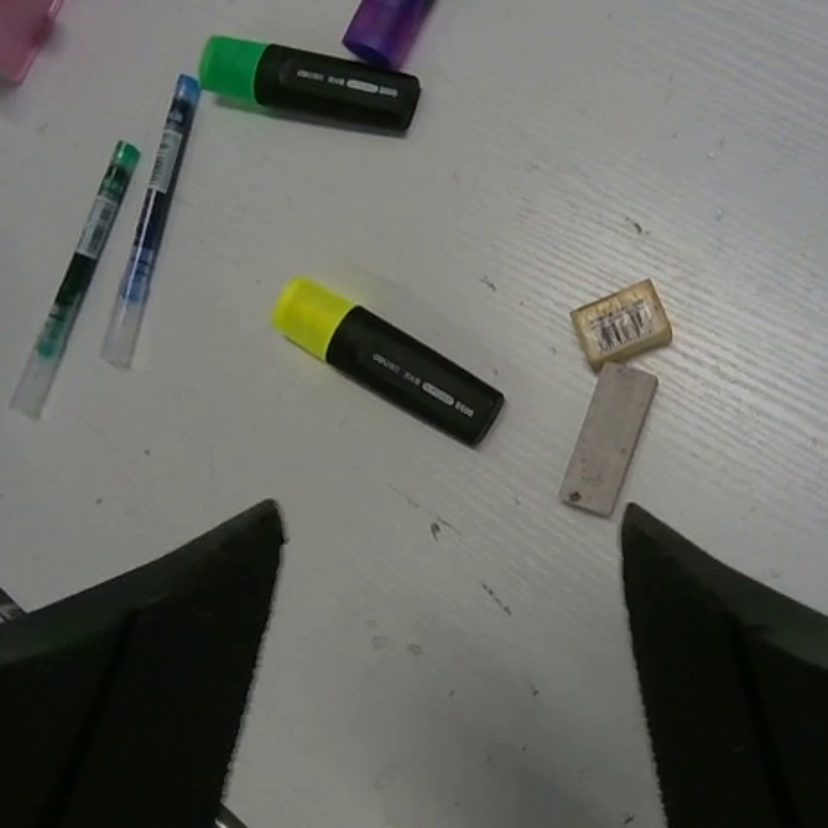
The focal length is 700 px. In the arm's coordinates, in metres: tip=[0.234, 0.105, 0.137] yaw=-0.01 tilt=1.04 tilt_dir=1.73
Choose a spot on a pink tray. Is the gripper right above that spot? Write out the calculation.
Pink tray: at (2, 34)
Spot straight below the gripper: (553, 524)
Offset right in the image ~ -0.276 m
Offset up in the image ~ 0.246 m
Image right, in the arm's axes = (cos(yaw), sin(yaw)) = (cos(-0.01), sin(-0.01)) = (1.000, -0.010)
Image up, in the arm's axes = (-sin(yaw), cos(yaw)) = (0.010, 1.000)
Move = offset right * image right + offset up * image up = -0.276 * (1.000, -0.010) + 0.246 * (0.010, 1.000) = (-0.274, 0.249) m
New position = tip + move = (0.234, 0.105) + (-0.274, 0.249) = (-0.040, 0.354) m
Distance to move = sqrt((-0.274)**2 + 0.249**2) = 0.370 m
Lined up (within 0.02 m)? 0.370 >= 0.02, so no
